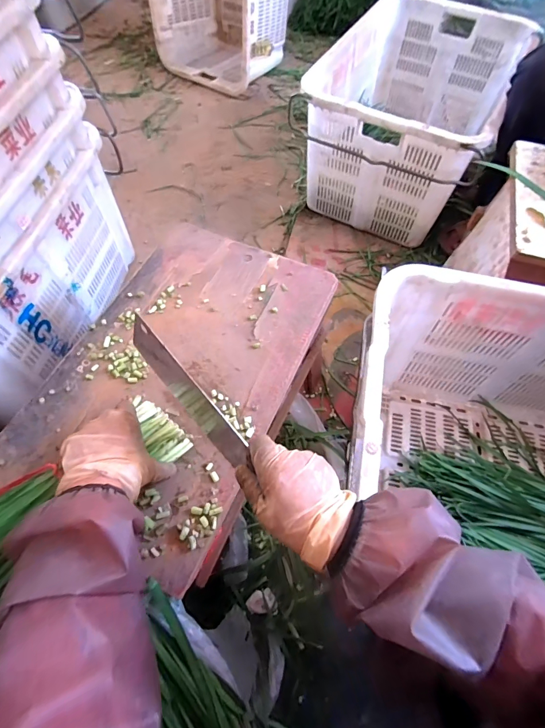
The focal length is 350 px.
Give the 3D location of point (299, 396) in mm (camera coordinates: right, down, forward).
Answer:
(57, 66, 705)

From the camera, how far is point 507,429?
0.80 meters

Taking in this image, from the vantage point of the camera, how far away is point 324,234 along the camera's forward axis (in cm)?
108.4

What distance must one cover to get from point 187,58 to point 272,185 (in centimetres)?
80.9

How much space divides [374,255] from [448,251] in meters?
0.22

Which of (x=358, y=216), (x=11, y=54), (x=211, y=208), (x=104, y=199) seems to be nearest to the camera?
(x=11, y=54)

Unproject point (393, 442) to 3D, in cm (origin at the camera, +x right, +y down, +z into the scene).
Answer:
(27.8, 18.0, 78.1)

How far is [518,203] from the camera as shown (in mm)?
617

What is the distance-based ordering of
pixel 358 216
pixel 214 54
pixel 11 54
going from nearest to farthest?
pixel 11 54 < pixel 358 216 < pixel 214 54

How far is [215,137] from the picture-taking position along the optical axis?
1320mm

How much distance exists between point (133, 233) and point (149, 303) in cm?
67.9

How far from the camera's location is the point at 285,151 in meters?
1.28

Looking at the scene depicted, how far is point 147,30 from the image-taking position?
5.458ft

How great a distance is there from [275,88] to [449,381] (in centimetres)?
146.3

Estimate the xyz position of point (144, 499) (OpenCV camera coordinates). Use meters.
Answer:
(-0.153, 0.163, 0.417)

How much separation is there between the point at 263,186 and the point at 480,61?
0.77 m

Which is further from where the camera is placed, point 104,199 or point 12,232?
point 104,199

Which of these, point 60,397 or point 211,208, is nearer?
point 60,397

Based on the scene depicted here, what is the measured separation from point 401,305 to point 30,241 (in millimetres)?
676

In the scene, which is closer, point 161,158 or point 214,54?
point 161,158

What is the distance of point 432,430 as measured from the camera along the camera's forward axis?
79.5 cm

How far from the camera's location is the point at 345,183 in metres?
0.99

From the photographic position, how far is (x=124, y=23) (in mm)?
1726
